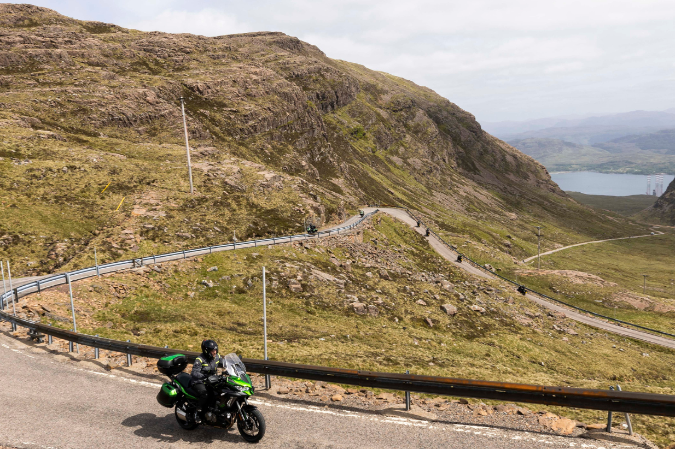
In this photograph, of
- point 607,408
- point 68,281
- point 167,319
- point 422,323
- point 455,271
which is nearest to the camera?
point 607,408

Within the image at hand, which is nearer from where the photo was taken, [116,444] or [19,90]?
[116,444]

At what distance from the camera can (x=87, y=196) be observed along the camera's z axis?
48543 mm

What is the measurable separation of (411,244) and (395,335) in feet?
125

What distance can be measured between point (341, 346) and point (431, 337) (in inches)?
521

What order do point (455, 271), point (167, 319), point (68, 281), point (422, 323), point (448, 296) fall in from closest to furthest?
point (68, 281)
point (167, 319)
point (422, 323)
point (448, 296)
point (455, 271)

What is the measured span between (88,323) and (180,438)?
16.4 m

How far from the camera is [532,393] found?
12.4m

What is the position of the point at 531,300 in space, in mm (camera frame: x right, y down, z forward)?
(30839, 12366, 74165)

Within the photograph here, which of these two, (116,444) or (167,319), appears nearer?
(116,444)

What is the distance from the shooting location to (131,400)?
46.9 ft

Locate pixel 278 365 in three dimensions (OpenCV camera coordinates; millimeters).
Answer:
(-1967, 4633, 14966)

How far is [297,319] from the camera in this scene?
35.0 meters

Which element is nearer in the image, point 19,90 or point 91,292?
point 91,292

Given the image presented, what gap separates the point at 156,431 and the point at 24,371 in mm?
7762

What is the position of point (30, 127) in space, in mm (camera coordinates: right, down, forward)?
(-43099, -13411, 63461)

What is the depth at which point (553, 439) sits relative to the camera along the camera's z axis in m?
11.4

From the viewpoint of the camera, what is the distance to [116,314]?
90.5ft

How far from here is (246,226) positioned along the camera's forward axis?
5345 cm

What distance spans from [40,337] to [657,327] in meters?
92.2

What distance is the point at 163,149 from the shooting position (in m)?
69.5

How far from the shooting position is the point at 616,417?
1689cm

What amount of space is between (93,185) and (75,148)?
12362 mm
